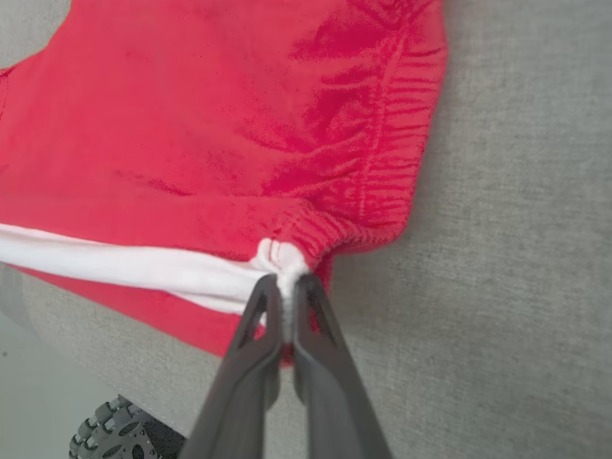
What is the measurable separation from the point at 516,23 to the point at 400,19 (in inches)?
1.23

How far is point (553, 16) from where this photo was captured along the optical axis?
96 millimetres

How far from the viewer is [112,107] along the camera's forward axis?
18.7 cm

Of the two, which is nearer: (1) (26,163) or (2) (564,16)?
(2) (564,16)

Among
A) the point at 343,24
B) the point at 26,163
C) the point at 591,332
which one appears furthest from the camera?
the point at 26,163

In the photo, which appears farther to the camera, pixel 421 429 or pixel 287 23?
pixel 287 23

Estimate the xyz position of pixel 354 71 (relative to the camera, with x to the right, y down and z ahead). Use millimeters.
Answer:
(14, -47, 120)

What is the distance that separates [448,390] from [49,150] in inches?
8.65

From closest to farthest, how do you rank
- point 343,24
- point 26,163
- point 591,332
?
point 591,332 < point 343,24 < point 26,163

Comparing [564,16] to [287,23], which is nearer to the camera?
[564,16]

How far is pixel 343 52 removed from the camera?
124 mm

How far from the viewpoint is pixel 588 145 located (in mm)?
91

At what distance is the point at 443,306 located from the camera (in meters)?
0.10

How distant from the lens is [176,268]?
131mm

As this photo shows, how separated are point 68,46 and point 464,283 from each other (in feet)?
0.79

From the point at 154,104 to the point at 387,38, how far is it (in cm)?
10.3

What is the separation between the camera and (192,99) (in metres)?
0.16

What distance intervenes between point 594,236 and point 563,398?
1.39 inches

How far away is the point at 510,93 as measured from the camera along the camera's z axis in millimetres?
101

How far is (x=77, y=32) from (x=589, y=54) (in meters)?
0.24

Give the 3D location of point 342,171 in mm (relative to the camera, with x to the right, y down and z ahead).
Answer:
(10, -17, 120)

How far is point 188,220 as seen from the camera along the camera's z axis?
0.459 ft

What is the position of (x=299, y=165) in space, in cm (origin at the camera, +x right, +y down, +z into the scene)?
(-0.2, -2.0, 12.6)
